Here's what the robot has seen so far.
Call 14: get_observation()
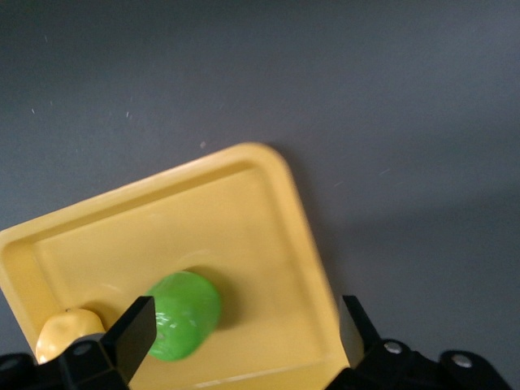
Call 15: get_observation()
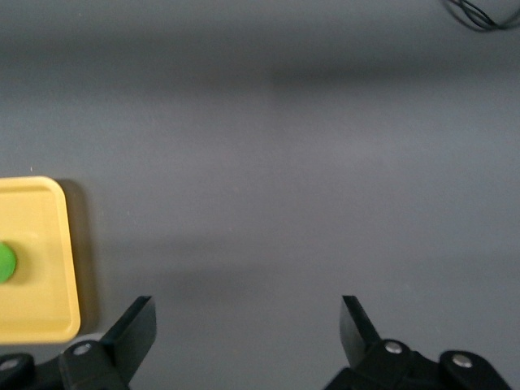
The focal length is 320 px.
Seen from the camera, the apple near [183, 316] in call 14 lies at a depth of 9.8 inches.
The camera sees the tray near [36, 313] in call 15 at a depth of 20.6 inches.
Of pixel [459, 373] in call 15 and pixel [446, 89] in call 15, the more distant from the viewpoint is pixel [446, 89] in call 15.
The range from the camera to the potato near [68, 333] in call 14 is 11.8 inches.
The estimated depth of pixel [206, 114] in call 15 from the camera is 18.8 inches.
